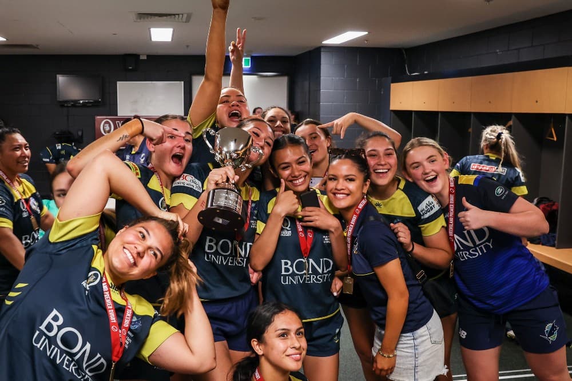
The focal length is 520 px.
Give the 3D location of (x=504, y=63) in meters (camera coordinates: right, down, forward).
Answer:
(2.65, -1.55, 6.27)

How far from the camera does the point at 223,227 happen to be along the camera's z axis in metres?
1.77

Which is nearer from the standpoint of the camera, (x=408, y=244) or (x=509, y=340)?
(x=408, y=244)

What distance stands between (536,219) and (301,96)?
8281mm

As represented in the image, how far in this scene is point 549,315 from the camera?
232 centimetres

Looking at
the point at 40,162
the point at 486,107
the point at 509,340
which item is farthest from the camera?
the point at 40,162

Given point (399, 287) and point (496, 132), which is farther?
point (496, 132)

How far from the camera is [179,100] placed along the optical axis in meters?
10.6

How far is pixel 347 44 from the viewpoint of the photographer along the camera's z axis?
8508 millimetres

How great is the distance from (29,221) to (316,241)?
1927 millimetres

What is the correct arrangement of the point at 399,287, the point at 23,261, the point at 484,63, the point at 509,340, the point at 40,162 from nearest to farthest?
1. the point at 399,287
2. the point at 23,261
3. the point at 509,340
4. the point at 484,63
5. the point at 40,162

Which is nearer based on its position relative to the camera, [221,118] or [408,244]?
[408,244]

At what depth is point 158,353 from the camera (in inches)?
64.1

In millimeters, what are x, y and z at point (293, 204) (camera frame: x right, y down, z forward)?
(31, 57, 2061)

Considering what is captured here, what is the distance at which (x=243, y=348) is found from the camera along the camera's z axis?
2.21 meters

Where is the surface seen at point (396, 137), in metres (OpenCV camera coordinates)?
(0.66, -0.31, 3.06)

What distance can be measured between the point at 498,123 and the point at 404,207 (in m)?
4.24

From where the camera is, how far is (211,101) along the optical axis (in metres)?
2.44

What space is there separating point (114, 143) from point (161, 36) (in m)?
6.24

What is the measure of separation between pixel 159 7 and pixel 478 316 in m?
4.31

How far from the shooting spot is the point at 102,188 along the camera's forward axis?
1.66 m

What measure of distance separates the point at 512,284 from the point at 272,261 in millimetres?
1083

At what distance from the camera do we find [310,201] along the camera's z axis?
214 cm
